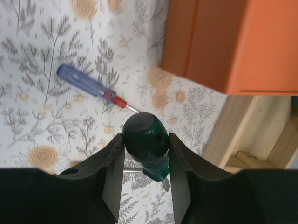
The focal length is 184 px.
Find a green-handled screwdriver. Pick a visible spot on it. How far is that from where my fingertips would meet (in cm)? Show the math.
Where the fingertips would meet: at (147, 137), depth: about 14.9 cm
Green-handled screwdriver: at (142, 135), depth: about 12.8 cm
Forward = object depth - fingertip depth = 12.8 - 14.9 = -2.1 cm
Right of the fingertips: about -0.3 cm
Down from the fingertips: about -0.4 cm
Distance = sqrt(forward^2 + right^2 + down^2) = sqrt((-2.1)^2 + (-0.3)^2 + (-0.4)^2) = 2.2 cm
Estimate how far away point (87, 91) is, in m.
0.25
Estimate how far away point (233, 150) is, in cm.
42.1
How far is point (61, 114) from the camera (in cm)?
26.3
